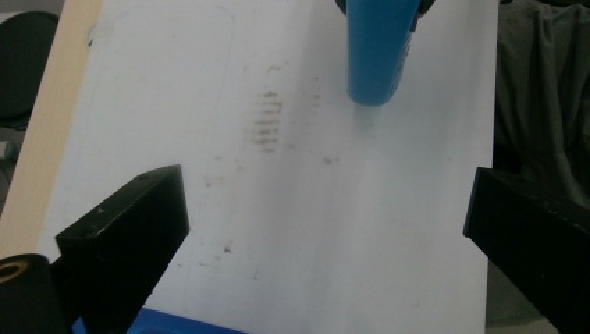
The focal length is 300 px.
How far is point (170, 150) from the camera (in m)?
0.358
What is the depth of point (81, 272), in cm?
6.0
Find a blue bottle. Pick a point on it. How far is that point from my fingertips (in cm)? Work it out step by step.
Where the fingertips would meet: pixel (321, 187), depth ≈ 11.4 cm
Blue bottle: pixel (381, 18), depth ≈ 17.5 cm
Ahead = object depth − fingertip depth = 17.5 − 11.4 = 6.1 cm
Right of the fingertips ≈ 4.1 cm
Down from the fingertips ≈ -9.4 cm
Total distance = √(ahead² + right² + down²) = √(6.1² + 4.1² + (-9.4)²) = 11.9 cm
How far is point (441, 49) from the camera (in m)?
0.326
